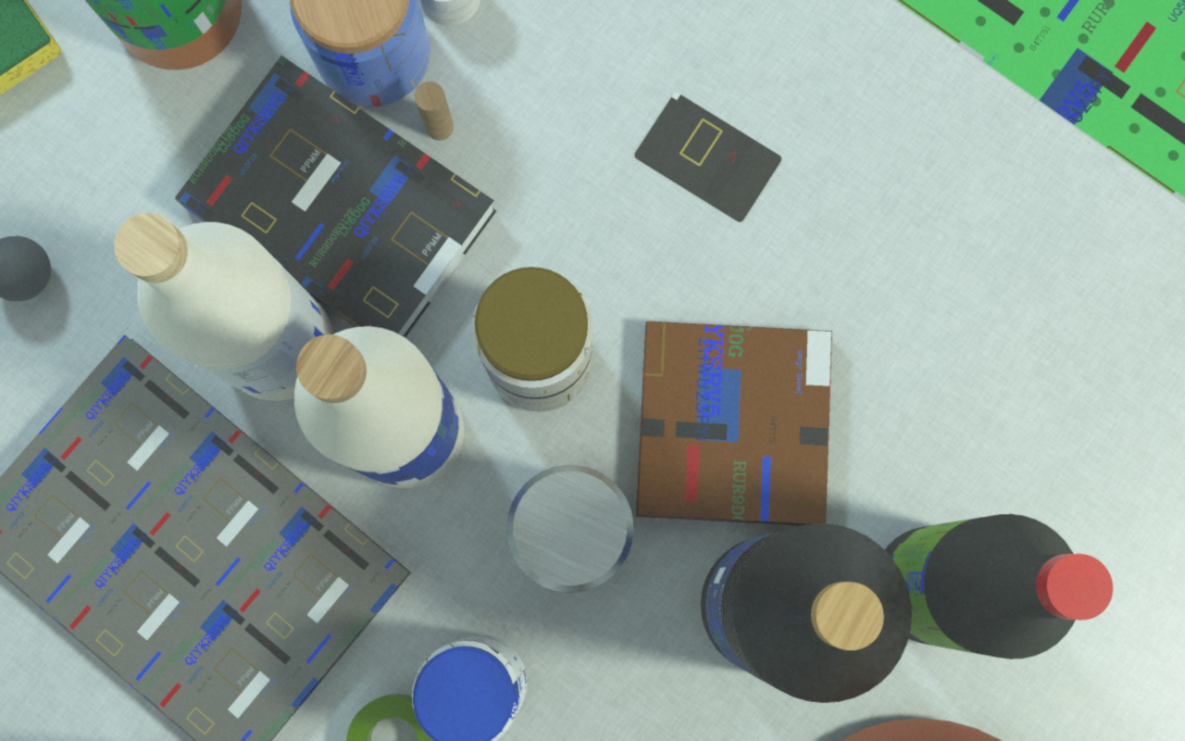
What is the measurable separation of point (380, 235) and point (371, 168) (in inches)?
1.79

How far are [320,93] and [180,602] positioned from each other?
0.341 m

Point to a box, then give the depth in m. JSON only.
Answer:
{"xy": [734, 423], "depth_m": 0.984}

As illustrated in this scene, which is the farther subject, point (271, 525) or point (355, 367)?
point (271, 525)

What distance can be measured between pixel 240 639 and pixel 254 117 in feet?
1.107

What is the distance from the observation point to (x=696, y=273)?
1018 mm

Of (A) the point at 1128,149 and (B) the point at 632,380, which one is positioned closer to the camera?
(B) the point at 632,380

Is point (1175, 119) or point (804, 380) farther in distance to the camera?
point (1175, 119)

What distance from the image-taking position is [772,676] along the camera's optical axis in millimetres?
747

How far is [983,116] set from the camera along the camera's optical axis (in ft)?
3.390

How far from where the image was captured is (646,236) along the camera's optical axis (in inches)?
40.21

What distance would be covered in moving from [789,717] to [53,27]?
67.3 centimetres

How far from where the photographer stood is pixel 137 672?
964 mm

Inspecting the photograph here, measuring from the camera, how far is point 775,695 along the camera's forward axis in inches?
38.61

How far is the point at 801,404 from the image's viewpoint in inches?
38.81

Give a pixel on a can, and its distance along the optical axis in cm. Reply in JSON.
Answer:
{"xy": [569, 528], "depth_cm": 88.5}

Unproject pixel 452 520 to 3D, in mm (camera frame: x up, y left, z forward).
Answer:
(-97, 91, 995)

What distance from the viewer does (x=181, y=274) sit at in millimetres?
735

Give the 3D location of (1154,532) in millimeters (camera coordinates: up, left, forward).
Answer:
(-105, -366, 995)
